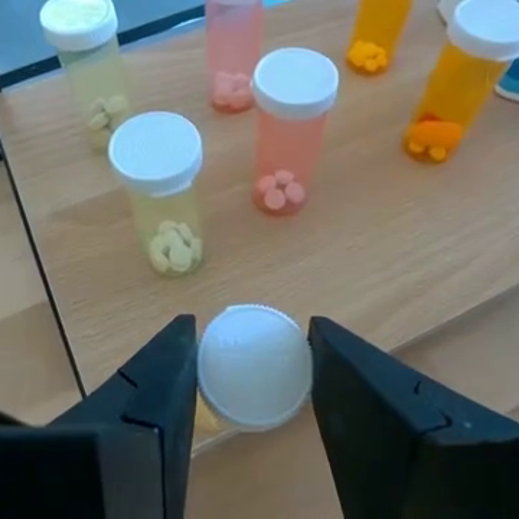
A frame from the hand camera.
If I want a cropped picture showing the broad white cap @ column 156, row 143 without the small medicine bottle @ column 294, row 84, should I cut from the left or right side? right
If the small medicine bottle @ column 294, row 84 tows the broad white cap @ column 156, row 143 behind it, which way is the pair heading in the image, right or left? right
